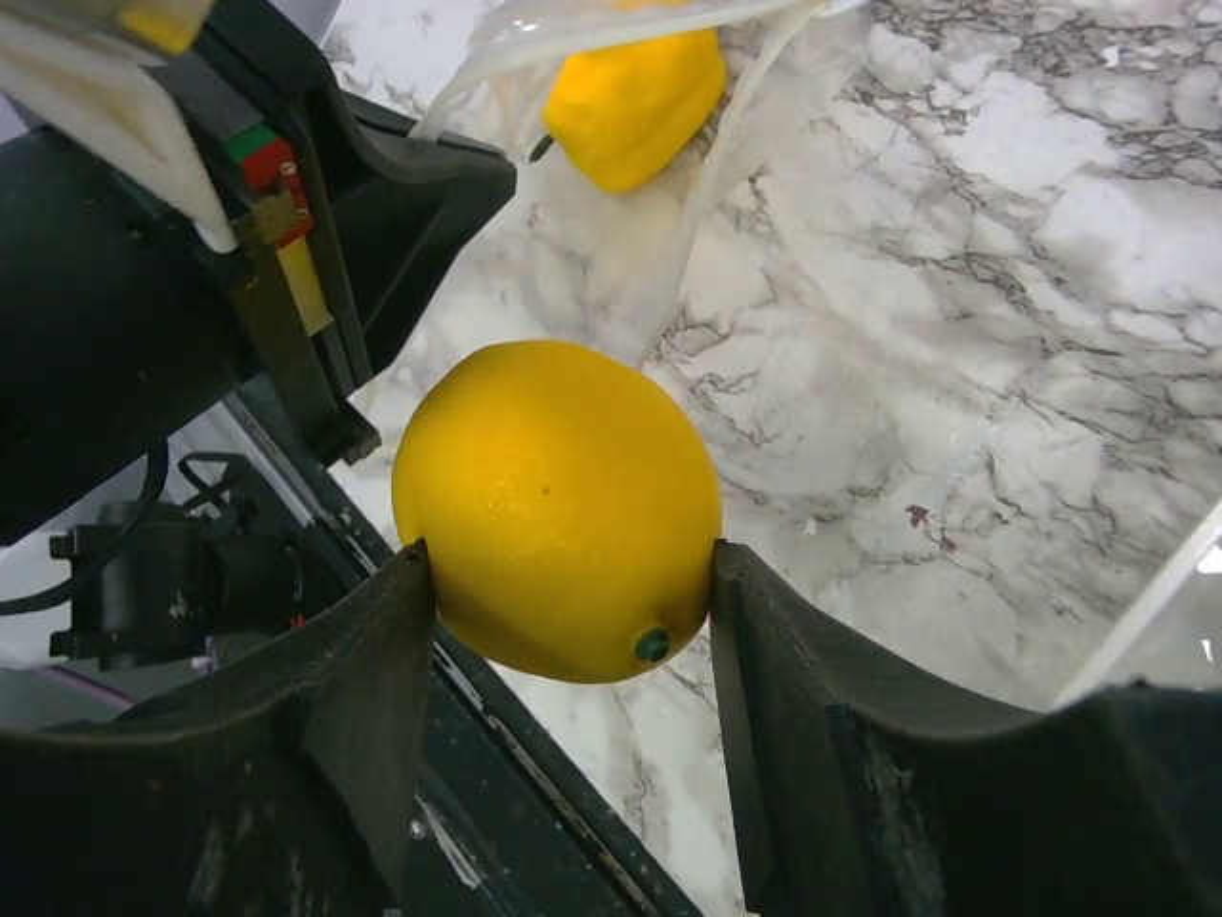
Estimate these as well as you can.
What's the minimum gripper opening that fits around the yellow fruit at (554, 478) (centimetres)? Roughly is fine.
6 centimetres

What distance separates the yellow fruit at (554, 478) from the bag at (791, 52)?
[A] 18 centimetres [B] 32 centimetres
[B]

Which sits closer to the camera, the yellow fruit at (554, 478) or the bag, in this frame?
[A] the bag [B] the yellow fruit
[B]

